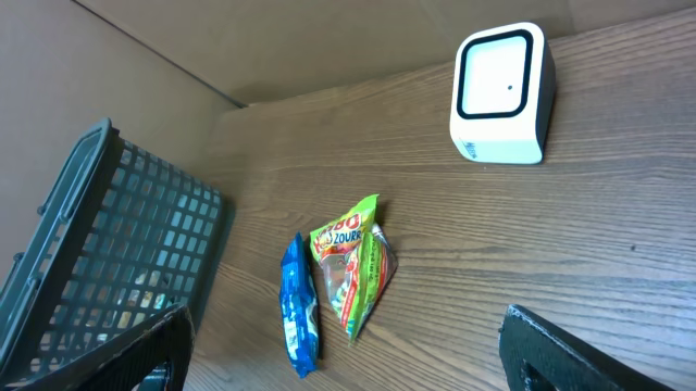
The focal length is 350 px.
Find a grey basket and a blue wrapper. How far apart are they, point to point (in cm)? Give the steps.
Grey basket: at (120, 260), depth ≈ 56.6 cm
Blue wrapper: at (298, 293), depth ≈ 48.3 cm
Gap across the image ≈ 30.2 cm
Depth gap = 56.6 − 48.3 = 8.3 cm
Straight-line distance = √(gap across the image² + depth gap²) = √(30.2² + 8.3²) = 31.3 cm
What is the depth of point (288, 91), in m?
0.787
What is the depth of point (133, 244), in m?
0.583
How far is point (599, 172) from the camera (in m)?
0.329
